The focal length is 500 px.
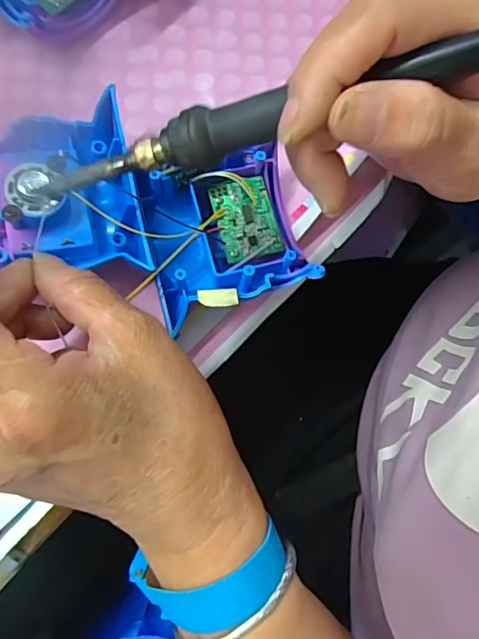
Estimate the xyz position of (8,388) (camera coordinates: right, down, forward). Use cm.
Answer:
(-6.9, 2.1, 15.4)

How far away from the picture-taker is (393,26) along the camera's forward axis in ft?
0.495

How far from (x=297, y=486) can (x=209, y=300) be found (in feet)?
0.597

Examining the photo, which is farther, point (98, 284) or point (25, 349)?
point (98, 284)

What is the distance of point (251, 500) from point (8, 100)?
253 mm

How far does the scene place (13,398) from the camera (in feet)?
0.503

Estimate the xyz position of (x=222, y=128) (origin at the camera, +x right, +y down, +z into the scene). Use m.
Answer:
(-0.006, -0.070, 0.183)

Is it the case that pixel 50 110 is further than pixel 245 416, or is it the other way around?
pixel 245 416

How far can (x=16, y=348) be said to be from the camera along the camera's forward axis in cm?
16.0

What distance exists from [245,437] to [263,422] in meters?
0.017

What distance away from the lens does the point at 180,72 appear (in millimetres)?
298

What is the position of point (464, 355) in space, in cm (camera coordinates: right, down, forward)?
(11.8, 1.9, 26.3)

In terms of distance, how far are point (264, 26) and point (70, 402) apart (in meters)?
0.265

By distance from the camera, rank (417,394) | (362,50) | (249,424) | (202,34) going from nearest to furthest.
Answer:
(362,50), (417,394), (202,34), (249,424)

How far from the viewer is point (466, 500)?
188mm

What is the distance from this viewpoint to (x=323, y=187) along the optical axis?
19.8cm

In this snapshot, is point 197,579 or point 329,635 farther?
point 329,635

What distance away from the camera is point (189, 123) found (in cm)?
18.6

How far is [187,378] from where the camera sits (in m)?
0.194

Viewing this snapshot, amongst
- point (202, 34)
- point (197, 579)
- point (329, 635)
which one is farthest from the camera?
point (202, 34)

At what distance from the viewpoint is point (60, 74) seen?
29.4cm

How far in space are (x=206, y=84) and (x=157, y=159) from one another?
4.95 inches

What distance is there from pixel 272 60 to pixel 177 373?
215 millimetres
